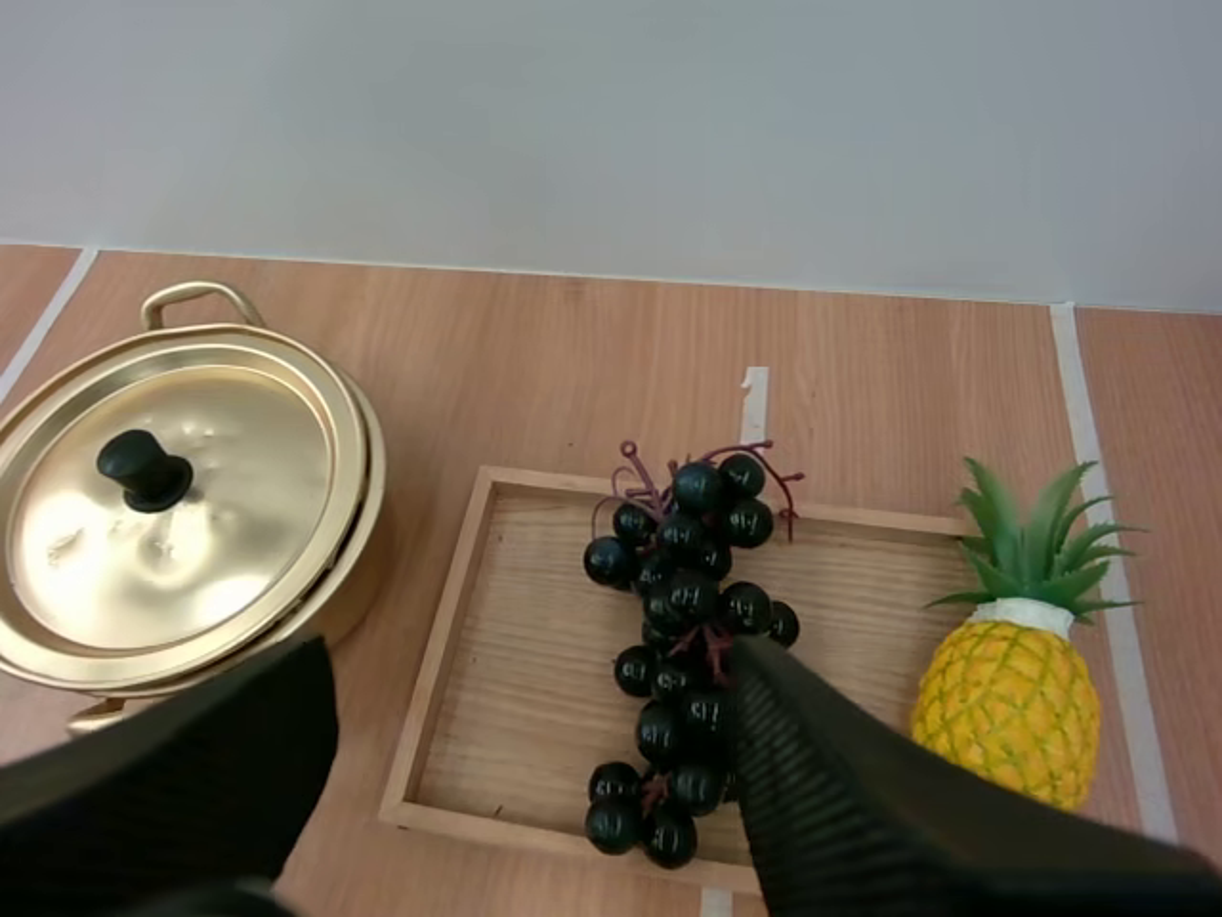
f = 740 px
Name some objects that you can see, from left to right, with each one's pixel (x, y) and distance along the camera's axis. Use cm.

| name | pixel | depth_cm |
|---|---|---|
| gold metal pot | [199, 491] | 30.0 |
| wooden tray | [516, 702] | 31.6 |
| black grape bunch | [673, 547] | 28.9 |
| yellow pineapple | [1007, 698] | 24.7 |

